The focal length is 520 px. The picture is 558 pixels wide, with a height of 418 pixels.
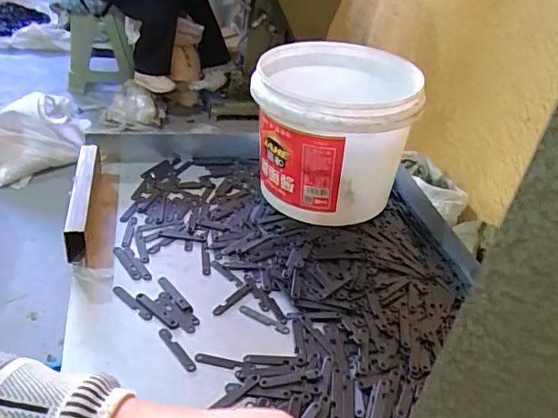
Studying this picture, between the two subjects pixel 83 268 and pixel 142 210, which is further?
pixel 142 210

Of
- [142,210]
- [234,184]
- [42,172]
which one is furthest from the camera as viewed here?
[42,172]

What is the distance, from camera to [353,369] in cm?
43.4

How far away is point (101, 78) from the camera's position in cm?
259.3

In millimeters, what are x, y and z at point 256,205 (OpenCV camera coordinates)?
(-27, -4, 619)

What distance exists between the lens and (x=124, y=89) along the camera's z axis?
2.37 metres

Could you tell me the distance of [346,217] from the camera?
587 millimetres

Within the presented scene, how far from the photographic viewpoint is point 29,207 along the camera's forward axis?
1828 millimetres

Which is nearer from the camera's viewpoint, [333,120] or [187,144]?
[333,120]

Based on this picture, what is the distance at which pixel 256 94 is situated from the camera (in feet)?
1.81

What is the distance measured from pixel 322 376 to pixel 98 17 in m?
2.50

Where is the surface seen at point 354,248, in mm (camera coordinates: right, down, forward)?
(83, 43, 564)

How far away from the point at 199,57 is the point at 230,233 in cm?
215.4

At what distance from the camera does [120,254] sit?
0.52m

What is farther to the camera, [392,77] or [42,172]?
[42,172]

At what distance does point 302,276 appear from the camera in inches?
20.61

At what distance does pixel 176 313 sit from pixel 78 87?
2.43 meters

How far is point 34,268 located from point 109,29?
1361 millimetres

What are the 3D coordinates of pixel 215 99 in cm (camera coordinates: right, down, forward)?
(-31.5, -54.7, 257.8)

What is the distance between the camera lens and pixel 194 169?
66.7 centimetres

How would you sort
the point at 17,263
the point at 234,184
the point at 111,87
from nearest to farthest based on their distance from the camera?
the point at 234,184 < the point at 17,263 < the point at 111,87

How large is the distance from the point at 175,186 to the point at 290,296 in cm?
22.1

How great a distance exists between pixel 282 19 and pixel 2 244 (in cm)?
148.8
